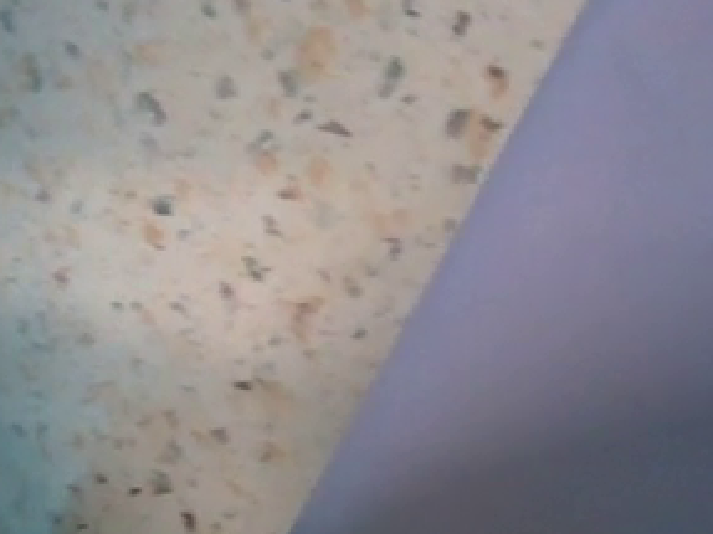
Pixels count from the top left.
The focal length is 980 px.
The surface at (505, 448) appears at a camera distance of 3.1 in.
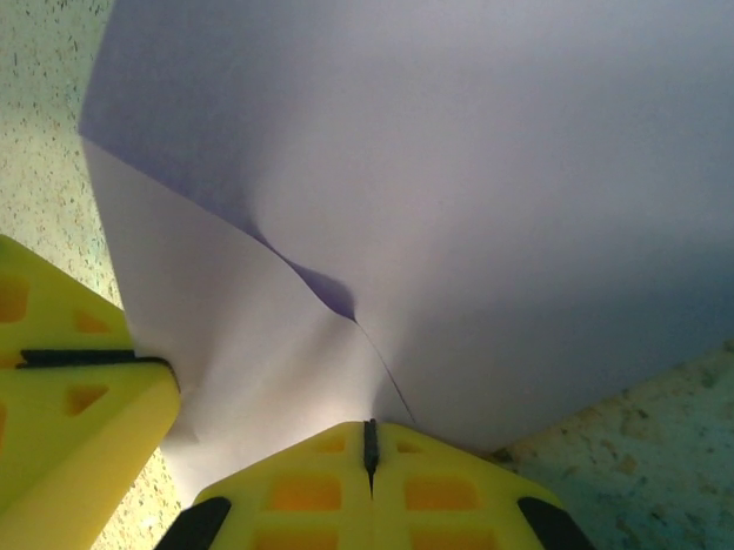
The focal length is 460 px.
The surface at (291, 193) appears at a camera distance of 4.1 in.
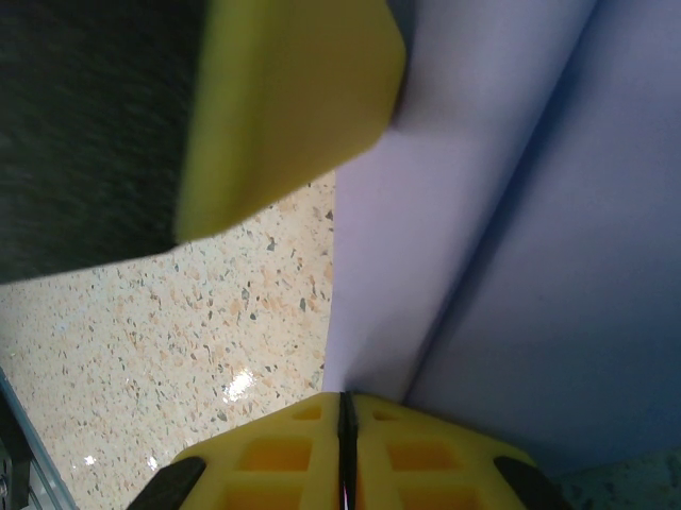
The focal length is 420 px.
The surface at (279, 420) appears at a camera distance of 3.0 in.
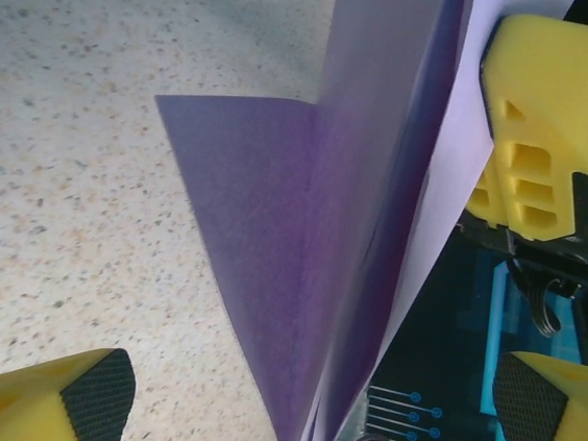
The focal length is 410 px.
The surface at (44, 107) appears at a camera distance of 7.0 in.
